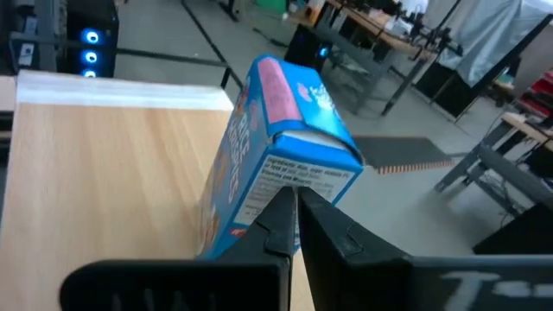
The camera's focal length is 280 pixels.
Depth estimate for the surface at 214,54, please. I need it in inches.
112.4
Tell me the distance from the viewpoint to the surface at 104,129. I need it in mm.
233
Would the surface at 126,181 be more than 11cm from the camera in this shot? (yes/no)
yes
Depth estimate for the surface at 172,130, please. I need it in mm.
264
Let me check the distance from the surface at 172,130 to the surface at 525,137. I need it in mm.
2894
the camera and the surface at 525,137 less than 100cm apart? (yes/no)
no
